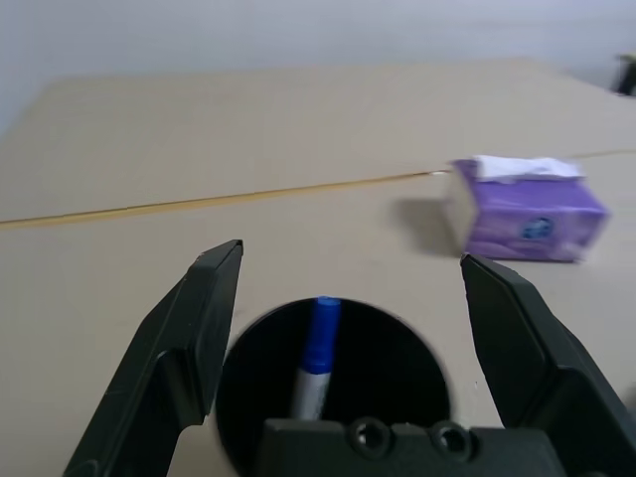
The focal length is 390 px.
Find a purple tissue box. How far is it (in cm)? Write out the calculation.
Position in the image: (549, 221)
Endpoints: (516, 258), (531, 180)
Size in pixels = √((531 - 516)² + (258 - 180)²) = 79 px
Physical size ≈ 7.7 cm
Distance from the camera = focal length × physical size / size in pixels = 390 × 7.7 / 79 = 38.0 cm
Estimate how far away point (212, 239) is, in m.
0.396
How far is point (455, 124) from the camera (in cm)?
66.9
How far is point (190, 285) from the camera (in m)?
0.098
